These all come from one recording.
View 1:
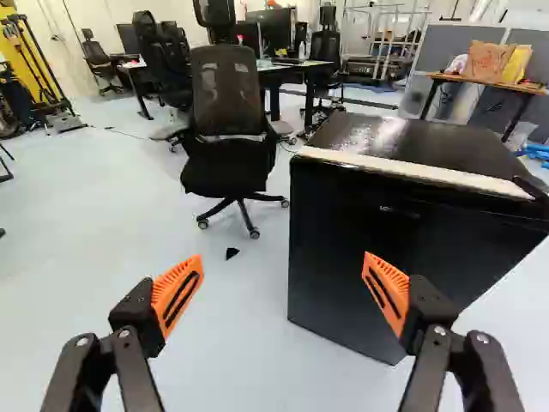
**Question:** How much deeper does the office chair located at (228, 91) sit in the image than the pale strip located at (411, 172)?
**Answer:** About 24.3 inches.

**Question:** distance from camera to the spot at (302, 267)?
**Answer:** About 25.2 inches.

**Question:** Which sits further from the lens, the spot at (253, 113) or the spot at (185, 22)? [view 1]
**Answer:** The spot at (185, 22).

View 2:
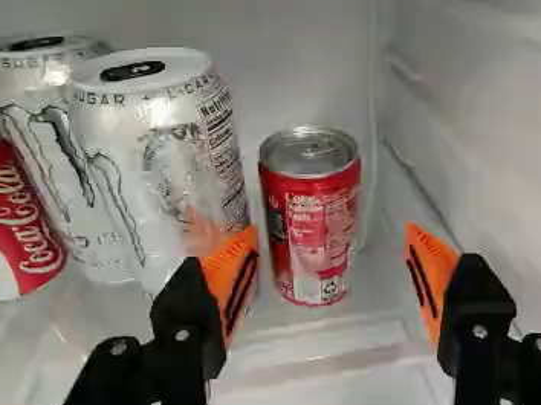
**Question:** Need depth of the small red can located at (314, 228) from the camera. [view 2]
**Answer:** About 7.8 inches.

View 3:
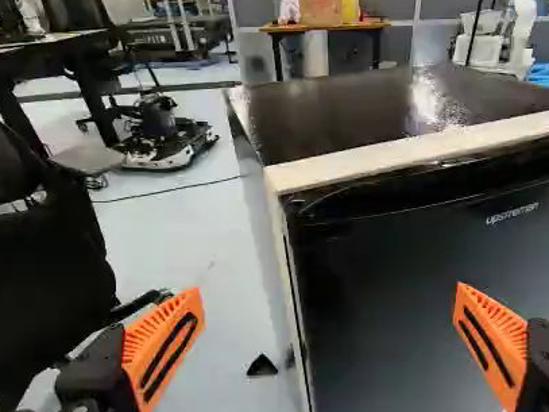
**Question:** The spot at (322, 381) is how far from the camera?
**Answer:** About 14.5 inches.

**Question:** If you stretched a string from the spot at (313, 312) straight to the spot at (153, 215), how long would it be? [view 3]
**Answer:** About 64.3 inches.

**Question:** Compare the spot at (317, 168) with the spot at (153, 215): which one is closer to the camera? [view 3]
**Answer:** The spot at (317, 168).

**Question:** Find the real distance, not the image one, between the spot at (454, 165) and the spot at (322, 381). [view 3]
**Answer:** About 11.3 inches.

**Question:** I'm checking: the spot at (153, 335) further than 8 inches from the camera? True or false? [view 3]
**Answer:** False.

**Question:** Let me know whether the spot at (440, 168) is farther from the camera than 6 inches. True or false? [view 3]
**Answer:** True.

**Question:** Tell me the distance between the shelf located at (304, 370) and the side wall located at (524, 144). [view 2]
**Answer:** About 6.8 inches.

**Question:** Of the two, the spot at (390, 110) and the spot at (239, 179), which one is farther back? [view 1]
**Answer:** The spot at (390, 110).

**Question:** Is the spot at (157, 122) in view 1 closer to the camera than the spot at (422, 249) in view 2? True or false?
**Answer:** False.

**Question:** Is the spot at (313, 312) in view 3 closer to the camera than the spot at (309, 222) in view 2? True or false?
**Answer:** False.

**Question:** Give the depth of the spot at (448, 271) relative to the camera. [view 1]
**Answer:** About 17.1 inches.

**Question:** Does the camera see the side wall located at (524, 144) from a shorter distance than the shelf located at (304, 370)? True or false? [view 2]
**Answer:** True.

